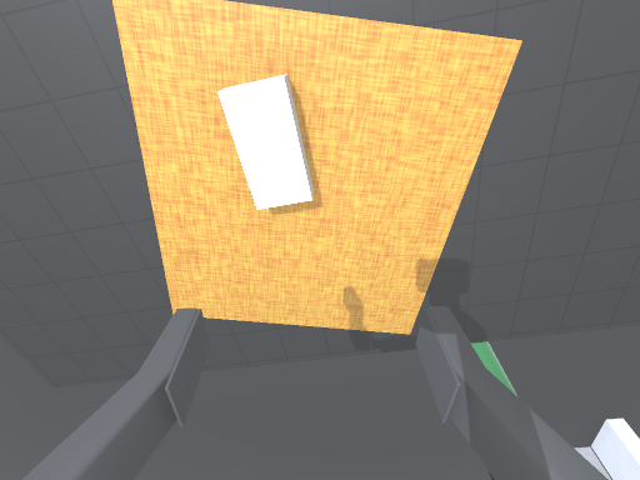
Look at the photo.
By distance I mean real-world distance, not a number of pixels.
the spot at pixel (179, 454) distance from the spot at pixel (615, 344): 242.6 cm
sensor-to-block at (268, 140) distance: 24.9 cm
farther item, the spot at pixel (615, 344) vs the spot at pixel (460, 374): the spot at pixel (615, 344)
